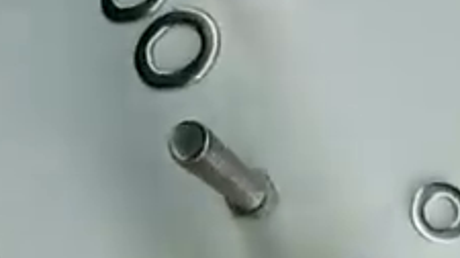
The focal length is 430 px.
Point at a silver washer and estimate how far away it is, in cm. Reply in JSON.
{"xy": [444, 234], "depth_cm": 13.3}
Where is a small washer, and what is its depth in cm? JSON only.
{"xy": [193, 19], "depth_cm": 16.1}
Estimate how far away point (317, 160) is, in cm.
14.3
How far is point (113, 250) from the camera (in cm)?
14.5
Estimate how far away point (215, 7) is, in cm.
16.3
